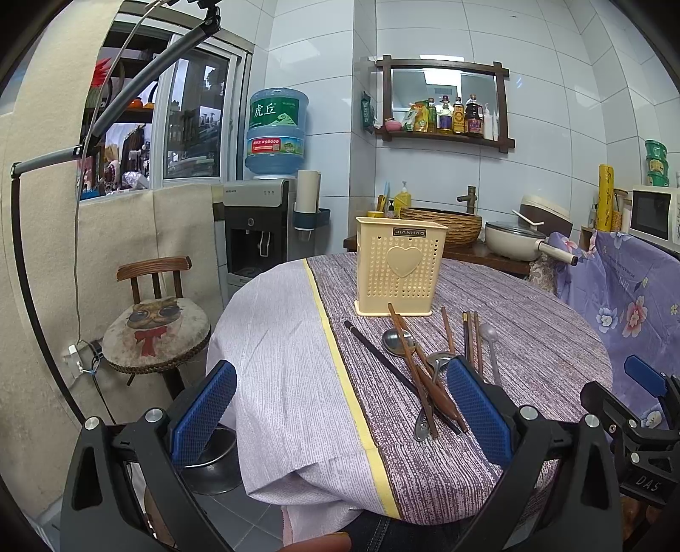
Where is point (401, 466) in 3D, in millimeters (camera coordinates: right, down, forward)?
(49, 146, 168)

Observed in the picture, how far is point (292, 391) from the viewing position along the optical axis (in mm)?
253

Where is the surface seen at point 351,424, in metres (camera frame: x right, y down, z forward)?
(0.010, 0.127, 0.214)

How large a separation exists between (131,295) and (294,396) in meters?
0.754

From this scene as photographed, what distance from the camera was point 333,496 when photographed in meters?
0.182

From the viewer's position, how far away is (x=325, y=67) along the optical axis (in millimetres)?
905

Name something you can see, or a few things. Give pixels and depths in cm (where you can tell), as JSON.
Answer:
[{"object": "black chopstick", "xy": [382, 361], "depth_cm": 30.6}, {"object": "yellow band", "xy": [340, 361]}, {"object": "pale spoon", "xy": [490, 346], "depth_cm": 32.7}, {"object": "cat cushion", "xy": [155, 327], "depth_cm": 52.5}, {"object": "cream perforated utensil holder", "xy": [399, 271], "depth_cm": 39.8}, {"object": "metal spoon", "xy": [394, 341], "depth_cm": 32.5}]

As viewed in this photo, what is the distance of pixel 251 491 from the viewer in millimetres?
212

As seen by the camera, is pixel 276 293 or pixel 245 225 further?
pixel 245 225

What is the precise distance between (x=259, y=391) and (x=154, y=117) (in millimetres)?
1002

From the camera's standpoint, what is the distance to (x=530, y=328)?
380 mm

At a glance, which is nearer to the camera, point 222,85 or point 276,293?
point 276,293

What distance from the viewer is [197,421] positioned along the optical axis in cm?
7.0

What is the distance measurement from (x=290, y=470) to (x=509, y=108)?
1.680 m

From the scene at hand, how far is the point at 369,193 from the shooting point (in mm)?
1327

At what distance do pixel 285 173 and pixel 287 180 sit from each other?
0.437ft

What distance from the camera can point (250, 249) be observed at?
106.5 centimetres

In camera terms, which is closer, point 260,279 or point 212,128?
point 260,279
